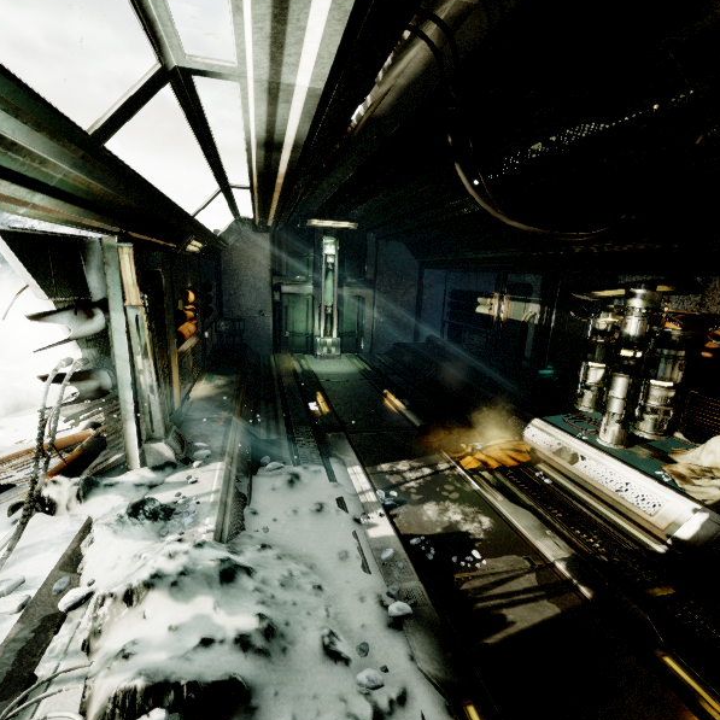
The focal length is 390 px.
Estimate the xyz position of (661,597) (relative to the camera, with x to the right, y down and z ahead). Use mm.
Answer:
(2894, 2288, 3682)

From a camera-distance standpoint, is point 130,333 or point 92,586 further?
point 130,333

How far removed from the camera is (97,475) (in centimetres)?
449

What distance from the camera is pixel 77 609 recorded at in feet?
8.96

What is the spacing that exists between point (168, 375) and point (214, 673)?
4.25 meters

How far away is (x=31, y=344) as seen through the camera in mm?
12783

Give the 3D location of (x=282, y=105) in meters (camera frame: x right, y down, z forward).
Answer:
(-0.56, -1.85, 2.85)

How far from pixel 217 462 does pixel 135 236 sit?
2.85m

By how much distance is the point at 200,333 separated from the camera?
9250 millimetres

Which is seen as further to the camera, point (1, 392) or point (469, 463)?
point (1, 392)

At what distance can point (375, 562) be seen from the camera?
3.93 m

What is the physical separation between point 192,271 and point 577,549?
26.8 ft

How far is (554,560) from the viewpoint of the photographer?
13.3ft

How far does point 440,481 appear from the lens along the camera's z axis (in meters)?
5.59

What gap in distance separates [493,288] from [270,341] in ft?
24.5

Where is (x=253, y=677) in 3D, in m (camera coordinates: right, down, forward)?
(-0.68, 2.03, 2.42)

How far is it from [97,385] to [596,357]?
702 centimetres

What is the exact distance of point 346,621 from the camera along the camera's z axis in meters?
3.11

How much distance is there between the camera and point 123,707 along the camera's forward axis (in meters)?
2.02

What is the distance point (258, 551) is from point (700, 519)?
193 inches

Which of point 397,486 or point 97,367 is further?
point 397,486

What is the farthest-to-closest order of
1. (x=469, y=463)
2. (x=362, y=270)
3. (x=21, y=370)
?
(x=362, y=270) → (x=21, y=370) → (x=469, y=463)

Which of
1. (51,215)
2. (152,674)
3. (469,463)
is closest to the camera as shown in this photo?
(152,674)
